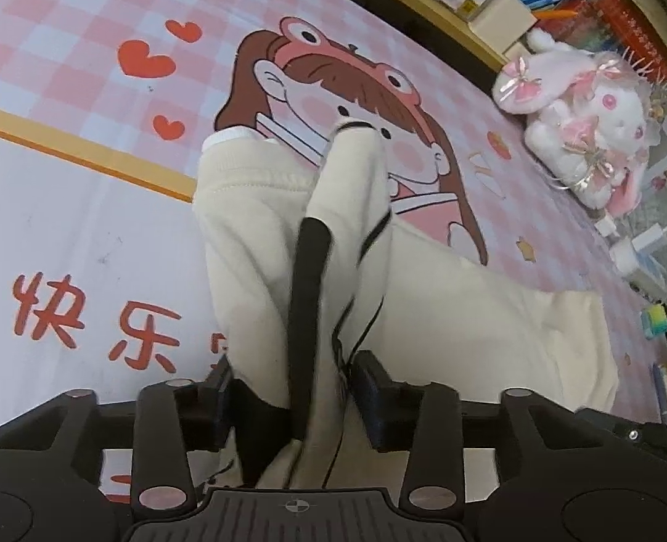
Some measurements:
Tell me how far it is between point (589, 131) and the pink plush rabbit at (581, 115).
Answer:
Just about 2.0 centimeters.
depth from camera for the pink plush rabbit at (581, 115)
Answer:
About 45.4 centimeters.
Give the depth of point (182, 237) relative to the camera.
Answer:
17.9 centimeters or so.
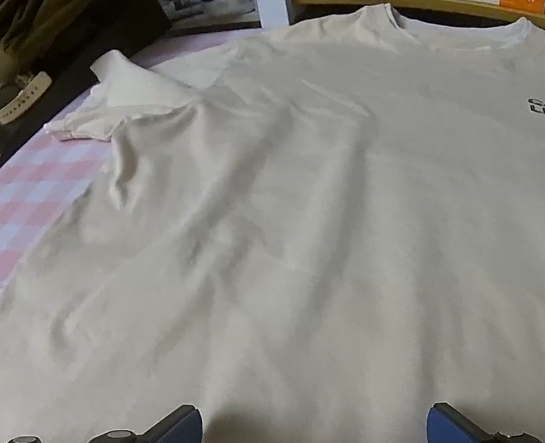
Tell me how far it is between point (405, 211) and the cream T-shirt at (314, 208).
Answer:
Just about 5.0 centimeters.
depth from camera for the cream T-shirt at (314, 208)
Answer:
About 24.1 centimeters.
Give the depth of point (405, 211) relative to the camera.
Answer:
22.6 centimeters or so.
